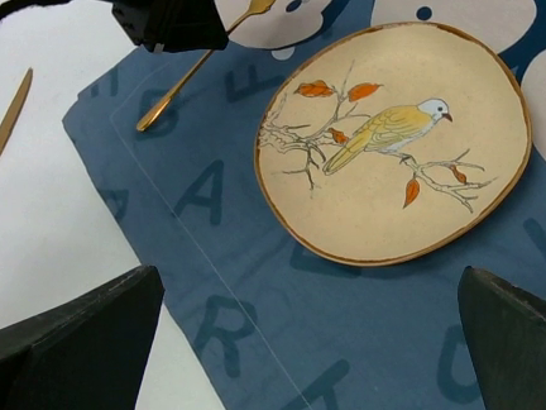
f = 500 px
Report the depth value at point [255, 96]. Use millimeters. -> 449
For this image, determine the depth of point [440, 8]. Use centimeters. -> 40.9
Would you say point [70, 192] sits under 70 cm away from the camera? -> yep
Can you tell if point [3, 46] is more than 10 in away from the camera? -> yep
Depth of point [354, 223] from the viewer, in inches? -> 13.9
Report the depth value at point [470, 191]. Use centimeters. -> 32.7
